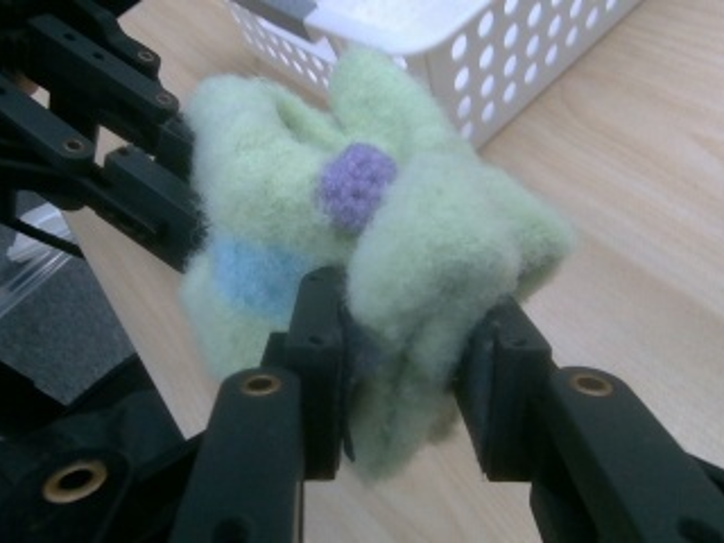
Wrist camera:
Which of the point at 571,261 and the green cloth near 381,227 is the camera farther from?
The point at 571,261 is farther.

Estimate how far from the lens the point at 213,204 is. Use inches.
Depth: 3.8 in.

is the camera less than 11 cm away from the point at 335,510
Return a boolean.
false

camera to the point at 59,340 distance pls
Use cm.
Somewhere near 108.6 cm.

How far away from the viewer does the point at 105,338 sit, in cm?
104.9 cm.

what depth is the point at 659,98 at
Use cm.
The camera is 23.1 cm from the point at 659,98.

